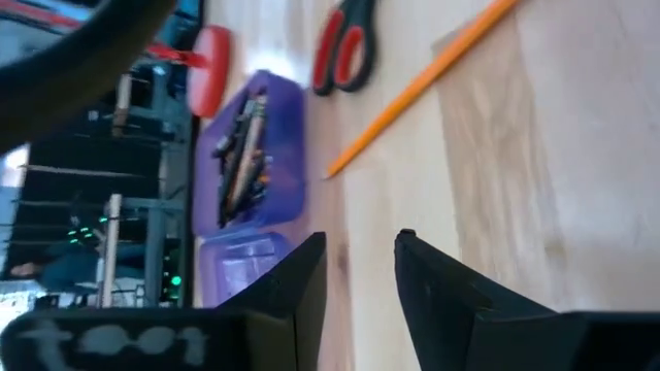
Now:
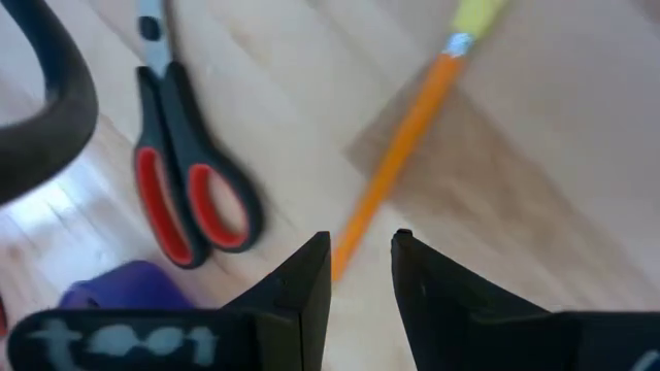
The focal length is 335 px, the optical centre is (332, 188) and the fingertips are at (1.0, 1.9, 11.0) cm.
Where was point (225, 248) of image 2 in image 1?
[340, 87]
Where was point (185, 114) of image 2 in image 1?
out of view
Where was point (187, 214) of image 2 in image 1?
[334, 59]
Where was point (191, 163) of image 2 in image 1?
[354, 25]
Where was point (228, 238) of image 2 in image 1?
[344, 80]
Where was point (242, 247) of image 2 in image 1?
[349, 89]
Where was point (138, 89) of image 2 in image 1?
out of view
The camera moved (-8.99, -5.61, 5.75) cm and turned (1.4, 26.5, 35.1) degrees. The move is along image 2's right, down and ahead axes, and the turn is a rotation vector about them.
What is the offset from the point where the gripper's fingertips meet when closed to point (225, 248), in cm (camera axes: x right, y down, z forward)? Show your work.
Match in image 1: (340, 87)
Lens distortion: small
Corrected for the turn = (340, 87) rotated by (-1.4, -26.5, -35.1) degrees = (116, 148)
Parallax in x = 116 - 225 = -109 px
Pixels from centre = 116 - 332 = -216 px
Depth = (focal length * move right - pixels from centre * move ahead) / parallax = (335 * (-8.99) - (-216) * 5.75) / (-109) = (-3011.65 - (-1242)) / (-109) = -1769.65 / (-109) = 16.2 cm
Right of the camera = (x - centre x) * depth / focal length = (225 - 332) * 16.2 / 335 = -5.2 cm
Down from the camera = (y - centre y) * depth / focal length = (248 - 188) * 16.2 / 335 = 2.9 cm
Offset = (right, down, depth) - fingertips = (-5.2, 2.9, 16.2) - (1.0, 1.9, 11.0) = (-6.2, 1.0, 5.2) cm
Between the fingers? no
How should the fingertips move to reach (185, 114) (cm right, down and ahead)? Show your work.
Match in image 1: out of view, so can't triangulate
Depth by eye: about 14.7 cm
Right of the camera = (x - centre x) * depth / focal length = (185 - 332) * 14.7 / 335 = -6.5 cm
Down from the camera = (y - centre y) * depth / focal length = (114 - 188) * 14.7 / 335 = -3.2 cm
Offset = (right, down, depth) - fingertips = (-6.5, -3.2, 14.7) - (1.0, 1.9, 11.0) = (-7.5, -5.1, 3.7) cm
Between the fingers? no
